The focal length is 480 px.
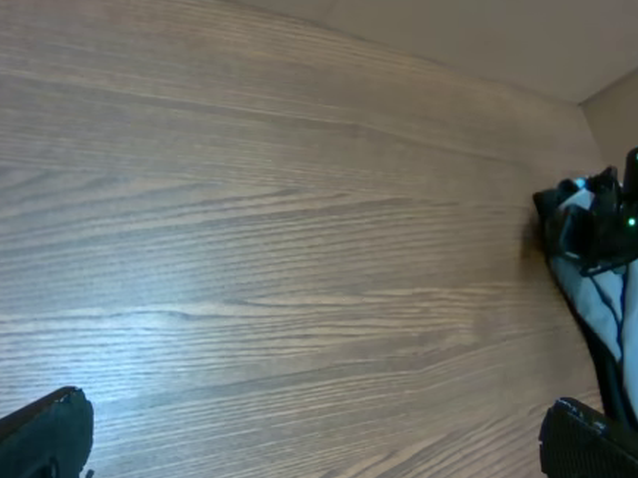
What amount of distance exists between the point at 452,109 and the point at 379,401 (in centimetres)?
48.3

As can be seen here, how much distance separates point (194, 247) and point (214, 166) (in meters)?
0.09

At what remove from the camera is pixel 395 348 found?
0.52 metres

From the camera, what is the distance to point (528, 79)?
89.2 cm

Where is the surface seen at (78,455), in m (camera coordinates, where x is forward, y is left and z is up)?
(0.091, 0.046, -0.042)

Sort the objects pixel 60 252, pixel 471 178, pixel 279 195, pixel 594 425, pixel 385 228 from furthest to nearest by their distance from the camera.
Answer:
pixel 471 178 > pixel 385 228 > pixel 279 195 > pixel 60 252 > pixel 594 425

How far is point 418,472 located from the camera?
1.563ft

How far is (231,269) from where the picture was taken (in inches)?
17.73

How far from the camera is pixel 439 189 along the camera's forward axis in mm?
663

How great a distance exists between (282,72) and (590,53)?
60.8 cm

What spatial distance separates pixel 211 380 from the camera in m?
0.40

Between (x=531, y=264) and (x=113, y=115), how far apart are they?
0.60m

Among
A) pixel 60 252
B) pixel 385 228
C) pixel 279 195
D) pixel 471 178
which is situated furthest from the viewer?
pixel 471 178

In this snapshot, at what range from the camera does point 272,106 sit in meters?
0.56

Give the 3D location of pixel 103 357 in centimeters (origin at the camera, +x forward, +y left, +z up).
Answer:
(36.6, 16.7, -9.1)

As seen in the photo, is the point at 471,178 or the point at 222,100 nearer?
the point at 222,100

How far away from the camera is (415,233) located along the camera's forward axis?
0.60m

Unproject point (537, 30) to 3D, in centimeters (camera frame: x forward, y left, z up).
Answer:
(75.5, -34.7, 33.2)

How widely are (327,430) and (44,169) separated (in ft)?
1.11

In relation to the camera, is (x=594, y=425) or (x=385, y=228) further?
(x=385, y=228)

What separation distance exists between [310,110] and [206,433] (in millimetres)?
382

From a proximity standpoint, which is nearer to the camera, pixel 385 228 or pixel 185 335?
pixel 185 335

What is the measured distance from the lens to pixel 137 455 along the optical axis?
0.35 m
